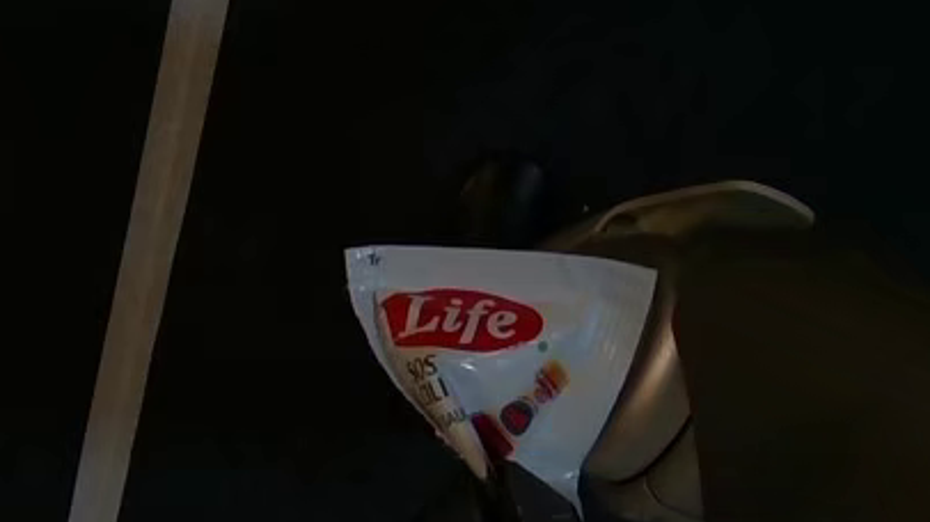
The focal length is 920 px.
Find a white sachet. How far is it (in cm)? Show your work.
Position in the image: (495, 362)
Edge pixels: (356, 311), (622, 389)
Size in pixels = √((622 − 356)² + (389 − 311)²) = 277 px
Real size ≈ 3.5 cm
Depth = focal length × real size ÷ size in pixels = 920 × 3.5 ÷ 277 = 11.6 cm
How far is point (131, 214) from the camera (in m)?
0.64
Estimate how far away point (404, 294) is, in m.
0.12
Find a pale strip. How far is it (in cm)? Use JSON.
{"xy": [129, 397], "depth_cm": 64.8}
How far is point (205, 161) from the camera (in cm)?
62.5
